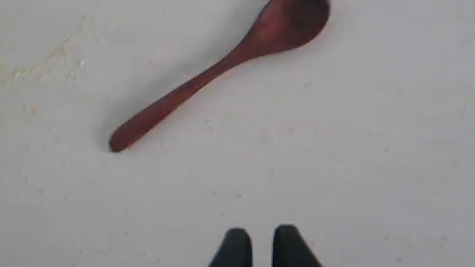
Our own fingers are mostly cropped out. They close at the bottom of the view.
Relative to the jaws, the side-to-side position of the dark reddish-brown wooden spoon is 2.7 cm to the right.
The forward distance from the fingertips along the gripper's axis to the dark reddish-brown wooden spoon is 22.9 cm.
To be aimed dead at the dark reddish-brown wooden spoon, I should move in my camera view up.
